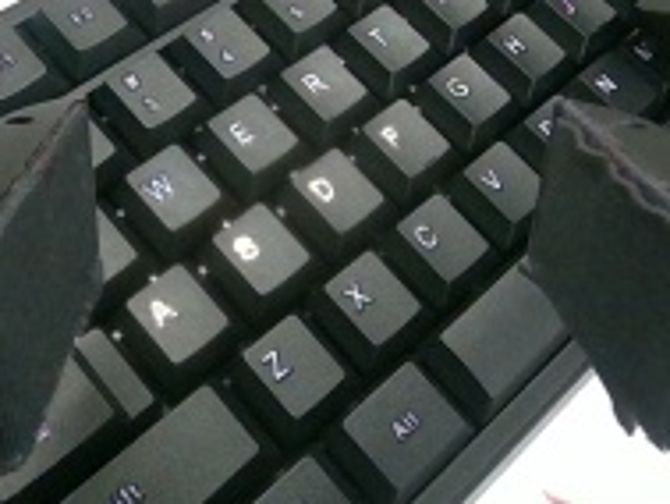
I'd like to know which is nearer the camera: the spot at [402, 292] or the spot at [661, 402].
The spot at [661, 402] is nearer the lens.
How far back from the lens is the spot at [1, 278]? Round it.
3 inches, roughly.
Quick sanity check: the spot at [618, 101] more than 9.3 inches out from the camera? True or false?
false
Is the spot at [618, 331] further back in the scene than the spot at [97, 62]? True or false?
false
How far does the camera sit from the spot at [239, 459]? Round it.
That's 5 inches.
The spot at [618, 331] from the spot at [618, 101], distance? Round it.
They're about 3 inches apart.
